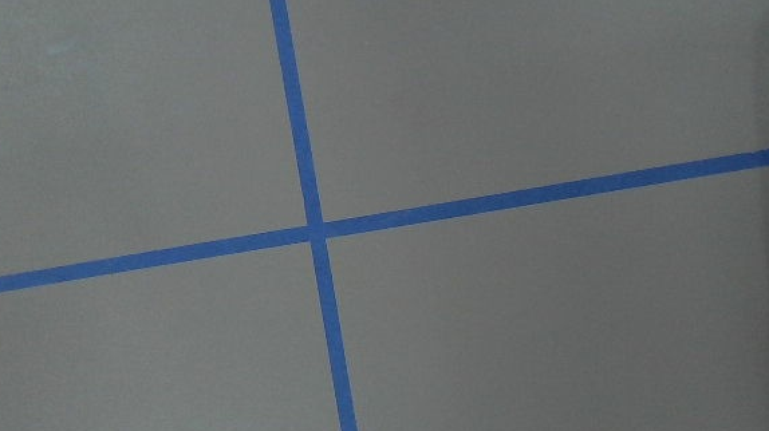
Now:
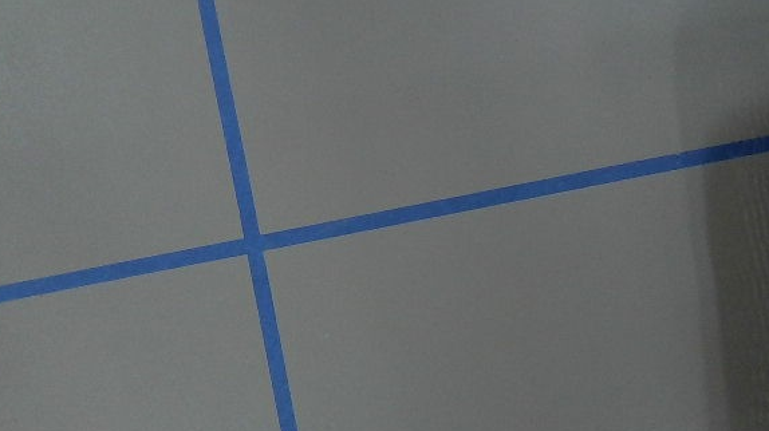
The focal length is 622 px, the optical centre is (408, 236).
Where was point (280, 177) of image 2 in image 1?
[345, 166]
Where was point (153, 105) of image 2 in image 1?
[222, 91]
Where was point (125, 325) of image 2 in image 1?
[190, 307]
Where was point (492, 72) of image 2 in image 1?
[562, 64]
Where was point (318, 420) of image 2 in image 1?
[375, 408]
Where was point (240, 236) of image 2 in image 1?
[304, 223]
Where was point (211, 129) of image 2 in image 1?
[278, 116]
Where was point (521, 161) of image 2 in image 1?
[589, 155]
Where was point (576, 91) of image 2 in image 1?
[649, 85]
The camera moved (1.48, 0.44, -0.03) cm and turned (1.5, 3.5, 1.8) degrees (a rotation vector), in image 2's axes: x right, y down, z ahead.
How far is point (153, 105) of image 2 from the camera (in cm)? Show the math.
Same point in image 1: (222, 91)
Lens distortion: small
Without the rotation = (222, 91) rotated by (-1.5, -3.5, -1.8) degrees = (177, 112)
Parallax in x = 177 - 153 = 24 px
Pixels from centre = 177 - 408 = -231 px
Depth = (focal length · move right - pixels from centre · move ahead) / parallax = (622 · 1.48 - (-231) · (-0.03)) / 24 = (920.56 - 6.93) / 24 = 913.63 / 24 = 38.1 cm
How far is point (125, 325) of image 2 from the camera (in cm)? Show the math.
Same point in image 1: (190, 307)
Lens distortion: small
Without the rotation = (190, 307) rotated by (-1.5, -3.5, -1.8) degrees = (148, 333)
Parallax in x = 148 - 125 = 23 px
Pixels from centre = 148 - 408 = -260 px
Depth = (focal length · move right - pixels from centre · move ahead) / parallax = (622 · 1.48 - (-260) · (-0.03)) / 23 = (920.56 - 7.8) / 23 = 912.76 / 23 = 39.7 cm
